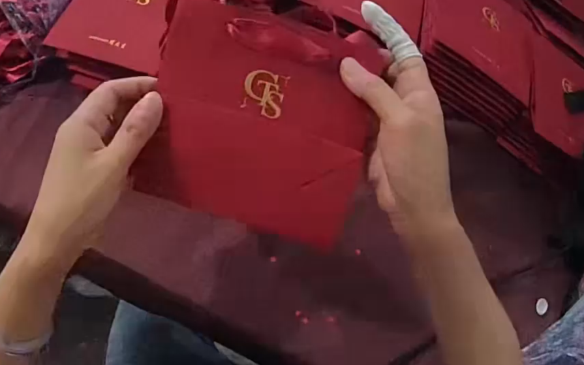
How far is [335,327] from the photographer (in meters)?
0.391

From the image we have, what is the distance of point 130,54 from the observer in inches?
14.14

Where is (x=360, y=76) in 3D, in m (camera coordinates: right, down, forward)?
(0.047, -0.068, 0.262)

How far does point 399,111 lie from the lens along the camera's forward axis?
24.5 centimetres

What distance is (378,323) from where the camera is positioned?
39.7cm

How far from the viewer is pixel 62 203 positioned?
22.0 centimetres

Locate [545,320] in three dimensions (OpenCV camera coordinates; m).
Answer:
(0.348, 0.145, 0.458)

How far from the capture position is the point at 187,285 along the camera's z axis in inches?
15.03

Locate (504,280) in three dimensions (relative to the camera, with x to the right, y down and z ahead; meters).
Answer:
(0.273, 0.099, 0.466)

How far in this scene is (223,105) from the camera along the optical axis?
0.273 m

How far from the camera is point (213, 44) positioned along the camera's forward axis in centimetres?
26.8

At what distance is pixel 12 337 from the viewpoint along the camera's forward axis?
233 millimetres
